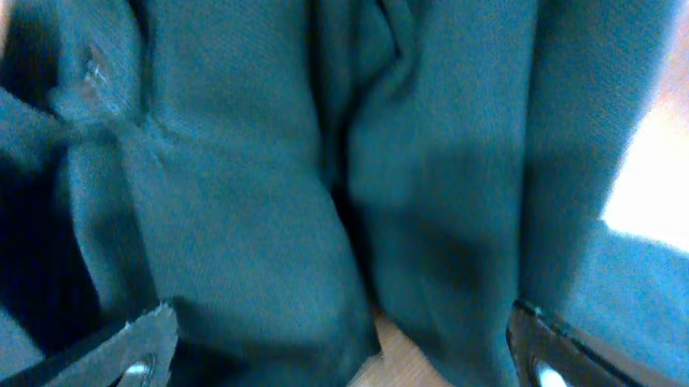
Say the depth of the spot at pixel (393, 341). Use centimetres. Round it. approximately 17 cm
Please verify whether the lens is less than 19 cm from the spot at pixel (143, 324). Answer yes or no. yes
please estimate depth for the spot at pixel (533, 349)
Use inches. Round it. approximately 3 in
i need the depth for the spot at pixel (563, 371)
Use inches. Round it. approximately 3 in
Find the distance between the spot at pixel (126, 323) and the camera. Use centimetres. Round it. approximately 8 cm
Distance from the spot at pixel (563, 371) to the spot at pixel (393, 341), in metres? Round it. approximately 0.11 m
